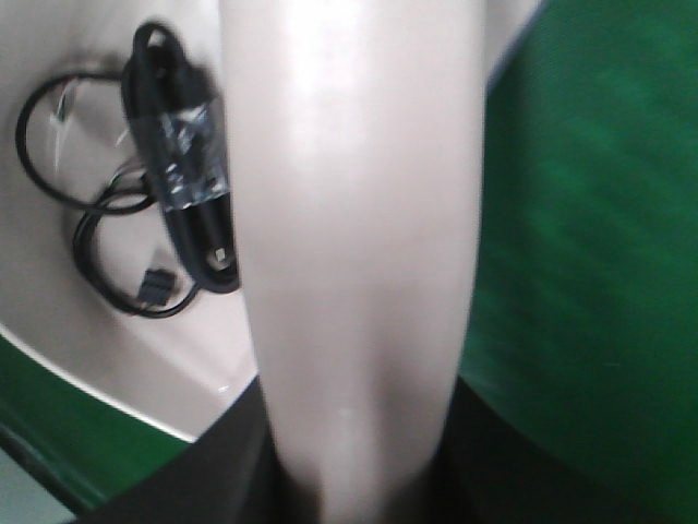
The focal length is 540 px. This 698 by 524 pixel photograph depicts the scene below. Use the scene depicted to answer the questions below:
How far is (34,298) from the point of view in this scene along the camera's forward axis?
0.223 meters

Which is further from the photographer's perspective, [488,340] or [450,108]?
[488,340]

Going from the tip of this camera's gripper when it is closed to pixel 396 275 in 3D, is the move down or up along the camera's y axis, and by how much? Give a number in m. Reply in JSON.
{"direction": "up", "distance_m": 0.025}

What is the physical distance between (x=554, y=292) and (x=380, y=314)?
0.606 ft

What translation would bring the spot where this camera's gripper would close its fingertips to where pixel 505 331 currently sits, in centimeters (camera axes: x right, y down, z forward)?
(7.1, 1.0, 12.7)

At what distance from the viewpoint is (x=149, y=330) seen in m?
0.253

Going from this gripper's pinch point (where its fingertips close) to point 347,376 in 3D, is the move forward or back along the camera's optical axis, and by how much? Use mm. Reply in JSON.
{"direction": "back", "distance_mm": 39}

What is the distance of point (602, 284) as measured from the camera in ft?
0.786

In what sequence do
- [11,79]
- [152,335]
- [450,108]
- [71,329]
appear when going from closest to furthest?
[450,108] → [11,79] → [71,329] → [152,335]

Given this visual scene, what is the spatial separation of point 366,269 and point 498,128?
178 millimetres

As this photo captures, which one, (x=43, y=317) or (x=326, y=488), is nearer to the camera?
(x=326, y=488)

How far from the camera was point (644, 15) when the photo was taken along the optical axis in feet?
0.733

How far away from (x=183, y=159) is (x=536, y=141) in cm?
14.8

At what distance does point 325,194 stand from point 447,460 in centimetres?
4.2

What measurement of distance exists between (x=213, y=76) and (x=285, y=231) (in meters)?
0.171

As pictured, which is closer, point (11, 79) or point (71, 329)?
point (11, 79)

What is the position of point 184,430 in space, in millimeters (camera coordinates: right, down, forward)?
(-69, 79, 227)

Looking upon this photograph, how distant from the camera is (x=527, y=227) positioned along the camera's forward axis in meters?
0.240

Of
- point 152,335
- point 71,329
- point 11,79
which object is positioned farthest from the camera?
point 152,335

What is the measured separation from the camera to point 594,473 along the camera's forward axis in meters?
0.253

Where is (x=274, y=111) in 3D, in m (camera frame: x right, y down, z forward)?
(-0.011, -0.019, 0.076)

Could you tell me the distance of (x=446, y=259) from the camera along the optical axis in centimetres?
8.1

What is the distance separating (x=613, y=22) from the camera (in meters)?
0.225

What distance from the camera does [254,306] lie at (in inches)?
3.35

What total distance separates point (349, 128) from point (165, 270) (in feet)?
0.643

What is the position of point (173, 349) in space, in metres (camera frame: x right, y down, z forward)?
(-0.082, 0.050, 0.252)

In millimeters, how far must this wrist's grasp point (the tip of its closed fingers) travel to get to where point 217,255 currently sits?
120
